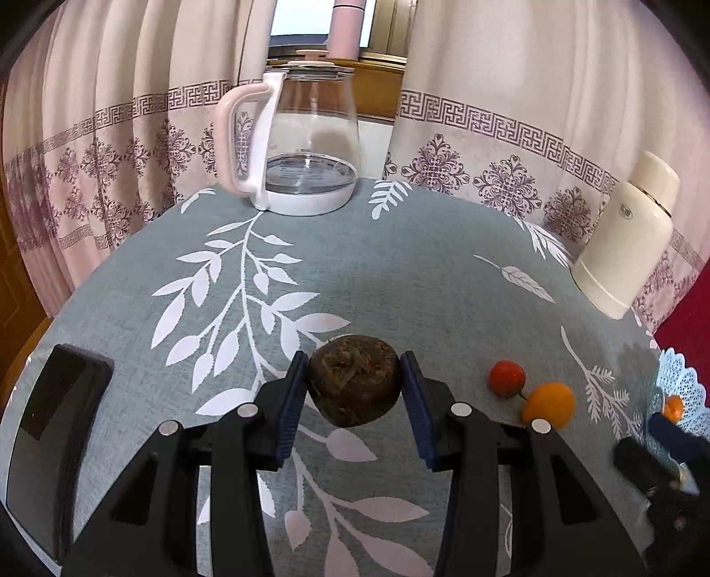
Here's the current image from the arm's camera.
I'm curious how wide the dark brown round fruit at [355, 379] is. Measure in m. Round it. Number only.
0.04

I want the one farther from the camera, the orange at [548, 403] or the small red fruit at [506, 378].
small red fruit

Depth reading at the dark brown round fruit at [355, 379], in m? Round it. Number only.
0.10

